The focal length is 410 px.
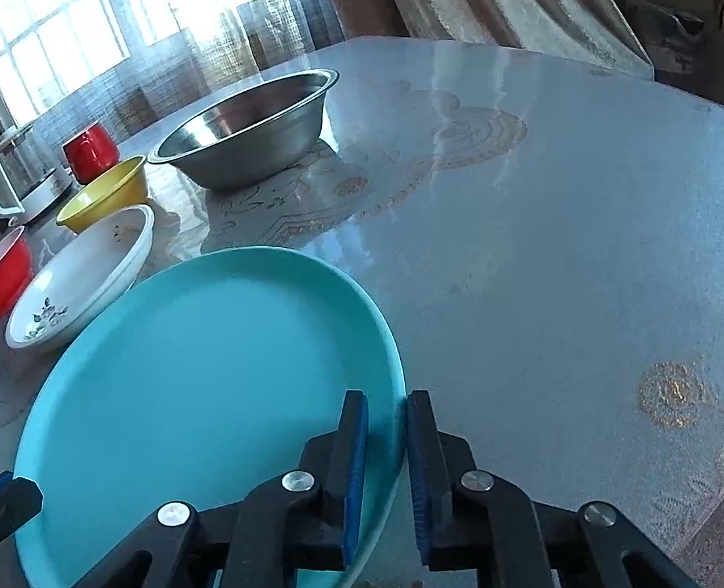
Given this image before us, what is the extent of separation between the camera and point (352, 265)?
199 millimetres

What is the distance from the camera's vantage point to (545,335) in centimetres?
14.0

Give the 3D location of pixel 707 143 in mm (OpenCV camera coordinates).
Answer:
(252, -112, 200)

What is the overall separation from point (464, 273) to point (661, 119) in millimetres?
241

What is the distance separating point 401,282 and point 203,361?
0.097 m

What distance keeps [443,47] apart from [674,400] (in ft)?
1.958

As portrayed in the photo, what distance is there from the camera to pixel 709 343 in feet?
0.368

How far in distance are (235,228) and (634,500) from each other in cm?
26.4

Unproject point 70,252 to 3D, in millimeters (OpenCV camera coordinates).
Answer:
(-258, -37, 289)

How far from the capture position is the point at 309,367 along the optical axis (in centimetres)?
15.3

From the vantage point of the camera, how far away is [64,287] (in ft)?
0.903

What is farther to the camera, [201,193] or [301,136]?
[201,193]

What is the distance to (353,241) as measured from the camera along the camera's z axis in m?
0.213

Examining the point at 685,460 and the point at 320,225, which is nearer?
the point at 685,460

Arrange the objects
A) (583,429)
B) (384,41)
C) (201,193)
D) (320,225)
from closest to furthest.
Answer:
(583,429) < (320,225) < (201,193) < (384,41)

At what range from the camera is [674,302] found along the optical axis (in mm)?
130

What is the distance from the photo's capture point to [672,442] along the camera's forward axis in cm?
9.5

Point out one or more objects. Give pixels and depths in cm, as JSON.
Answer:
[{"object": "table", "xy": [592, 243], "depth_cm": 16.6}]
